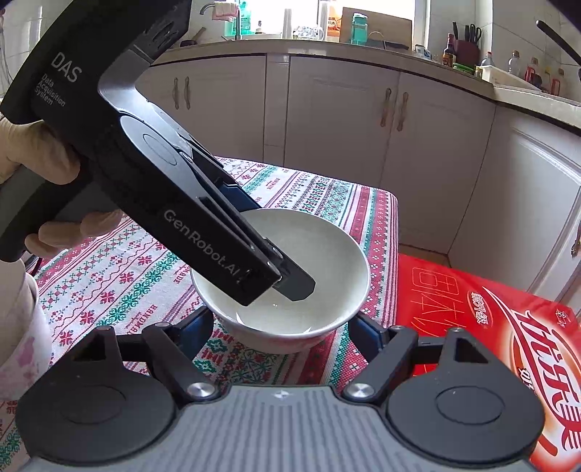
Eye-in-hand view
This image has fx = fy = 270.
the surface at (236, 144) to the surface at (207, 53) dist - 403 mm
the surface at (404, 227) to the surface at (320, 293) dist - 971 mm
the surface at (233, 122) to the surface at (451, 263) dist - 1057 mm
